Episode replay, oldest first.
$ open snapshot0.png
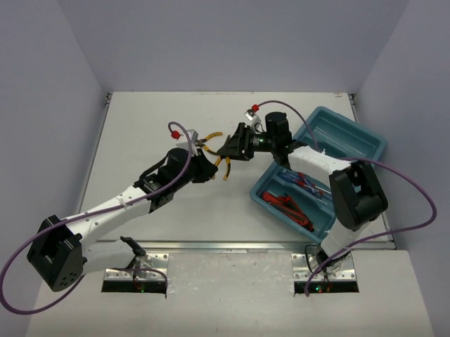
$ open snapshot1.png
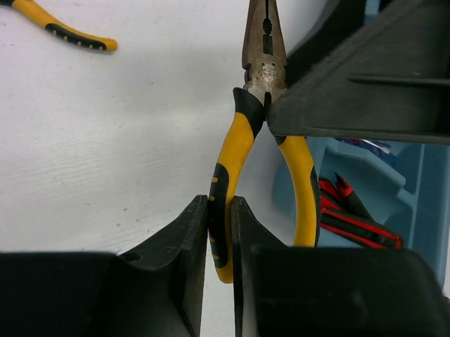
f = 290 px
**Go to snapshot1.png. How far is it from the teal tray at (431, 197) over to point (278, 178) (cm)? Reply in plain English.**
Somewhere around 26.7 cm.

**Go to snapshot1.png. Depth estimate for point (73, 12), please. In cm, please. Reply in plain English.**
It's about 27.6 cm away.

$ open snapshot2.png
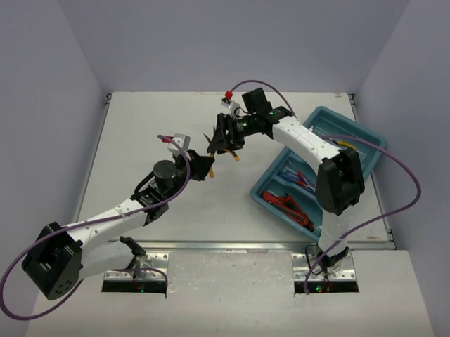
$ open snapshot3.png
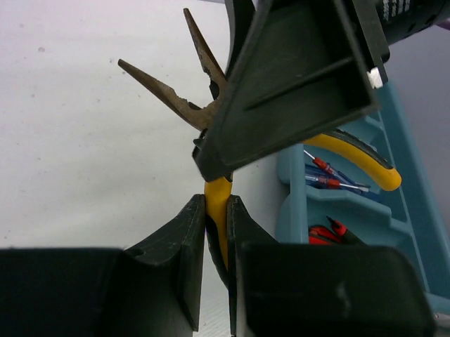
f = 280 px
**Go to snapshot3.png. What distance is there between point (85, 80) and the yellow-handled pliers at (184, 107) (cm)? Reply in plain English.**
I'd say 31.7 cm.

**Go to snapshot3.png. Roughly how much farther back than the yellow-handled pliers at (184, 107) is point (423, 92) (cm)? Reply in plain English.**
Just about 47.5 cm.

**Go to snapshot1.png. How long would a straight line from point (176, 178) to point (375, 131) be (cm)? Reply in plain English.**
Straight line: 22.7 cm.

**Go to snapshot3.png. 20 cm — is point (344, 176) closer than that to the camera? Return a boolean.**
False

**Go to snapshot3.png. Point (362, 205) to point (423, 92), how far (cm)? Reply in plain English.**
Best guess: 39.1 cm.

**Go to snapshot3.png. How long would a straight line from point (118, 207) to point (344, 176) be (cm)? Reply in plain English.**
It comes to 36.3 cm.

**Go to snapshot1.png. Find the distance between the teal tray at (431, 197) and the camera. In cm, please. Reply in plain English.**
Close to 44.3 cm.

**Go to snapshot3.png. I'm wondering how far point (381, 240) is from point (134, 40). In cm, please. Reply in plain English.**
54.1 cm or so.

